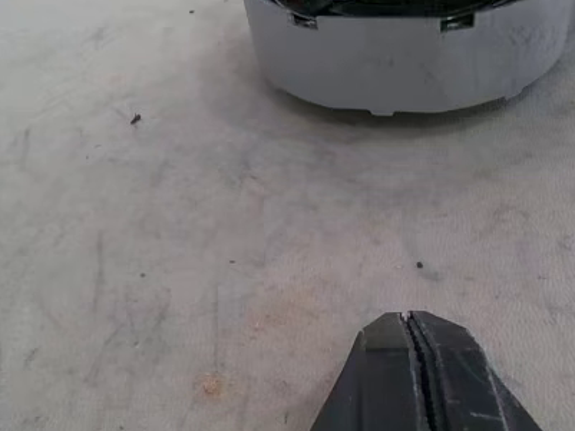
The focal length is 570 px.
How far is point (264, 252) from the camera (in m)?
0.111
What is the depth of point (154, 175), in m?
0.129
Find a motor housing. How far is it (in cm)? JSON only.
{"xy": [407, 49], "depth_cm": 12.1}
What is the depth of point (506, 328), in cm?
9.6
